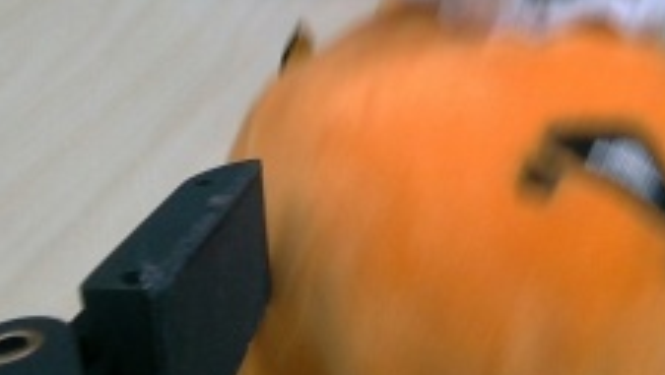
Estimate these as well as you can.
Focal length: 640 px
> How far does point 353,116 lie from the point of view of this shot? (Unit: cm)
11.6 centimetres
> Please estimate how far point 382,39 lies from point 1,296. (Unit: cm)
15.0 centimetres
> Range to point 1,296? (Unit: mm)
212 millimetres
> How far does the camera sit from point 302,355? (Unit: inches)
3.7 inches
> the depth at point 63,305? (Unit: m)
0.207 metres
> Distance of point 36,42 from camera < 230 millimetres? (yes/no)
no
